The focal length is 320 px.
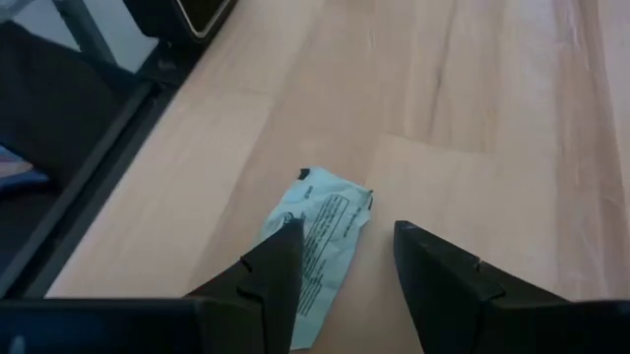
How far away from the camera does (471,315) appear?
6.2 centimetres

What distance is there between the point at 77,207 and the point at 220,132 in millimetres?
56

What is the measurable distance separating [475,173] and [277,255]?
0.08 meters

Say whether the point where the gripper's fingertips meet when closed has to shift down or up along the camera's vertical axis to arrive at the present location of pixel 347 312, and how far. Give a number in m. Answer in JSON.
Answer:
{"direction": "down", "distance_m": 0.023}

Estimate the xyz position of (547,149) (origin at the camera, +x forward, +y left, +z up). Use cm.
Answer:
(11.7, -8.6, 1.1)

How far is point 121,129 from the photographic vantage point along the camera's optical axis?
0.408 ft

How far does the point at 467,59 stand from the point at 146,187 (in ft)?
0.45

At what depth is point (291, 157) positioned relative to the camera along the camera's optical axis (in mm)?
118

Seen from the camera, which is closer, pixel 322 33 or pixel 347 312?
pixel 347 312

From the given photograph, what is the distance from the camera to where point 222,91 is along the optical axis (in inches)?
5.12

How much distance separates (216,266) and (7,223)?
75 mm

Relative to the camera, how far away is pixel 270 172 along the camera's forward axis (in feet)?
0.38

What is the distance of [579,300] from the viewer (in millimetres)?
97

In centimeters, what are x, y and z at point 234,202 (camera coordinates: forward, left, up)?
(11.2, 2.9, -0.8)

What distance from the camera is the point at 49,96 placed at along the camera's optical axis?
5.22 inches

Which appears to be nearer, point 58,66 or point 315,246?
point 315,246

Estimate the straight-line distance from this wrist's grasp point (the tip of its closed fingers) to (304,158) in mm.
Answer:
31

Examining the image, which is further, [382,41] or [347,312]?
[382,41]

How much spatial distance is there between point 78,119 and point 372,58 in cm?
12.4

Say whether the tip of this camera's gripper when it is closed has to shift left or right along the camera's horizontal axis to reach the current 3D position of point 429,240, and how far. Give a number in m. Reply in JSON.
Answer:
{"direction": "right", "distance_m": 0.021}

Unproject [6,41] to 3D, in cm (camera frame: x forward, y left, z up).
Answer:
(14.6, 14.3, 6.3)

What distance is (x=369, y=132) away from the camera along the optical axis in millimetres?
121

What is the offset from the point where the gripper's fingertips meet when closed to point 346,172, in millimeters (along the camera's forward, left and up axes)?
(6, -1, 21)

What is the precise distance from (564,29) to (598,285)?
0.364 ft

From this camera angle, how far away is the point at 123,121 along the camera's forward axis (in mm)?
126
